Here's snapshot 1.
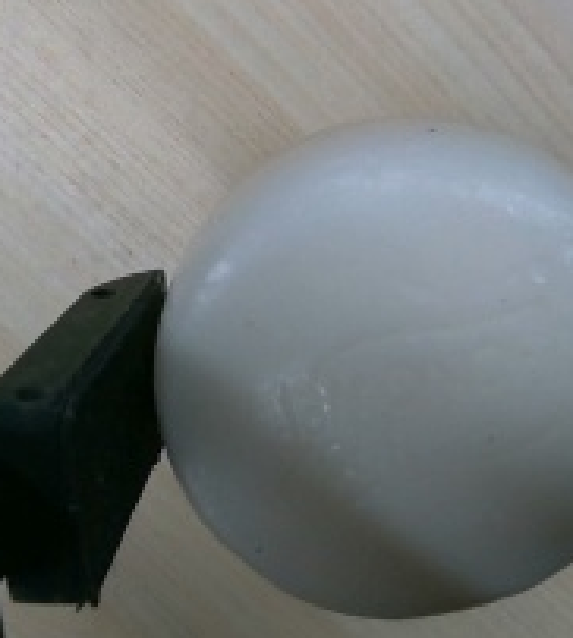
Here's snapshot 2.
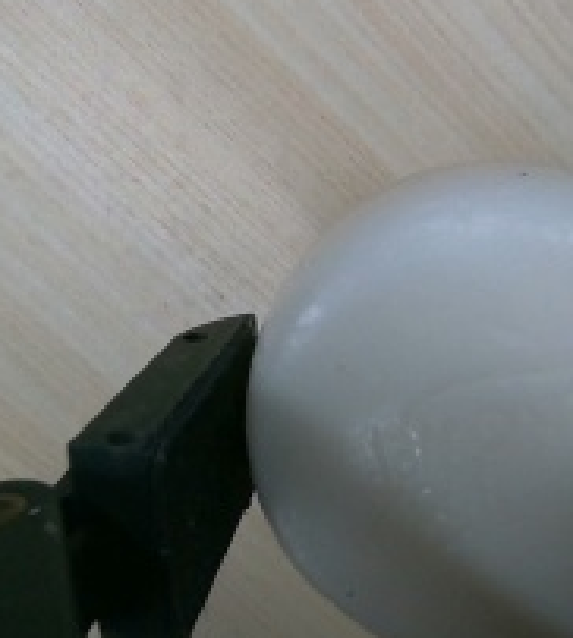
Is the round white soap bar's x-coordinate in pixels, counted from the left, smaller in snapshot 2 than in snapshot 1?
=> no
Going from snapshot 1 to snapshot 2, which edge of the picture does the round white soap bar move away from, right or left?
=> left
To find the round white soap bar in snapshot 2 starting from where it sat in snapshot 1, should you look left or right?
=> right
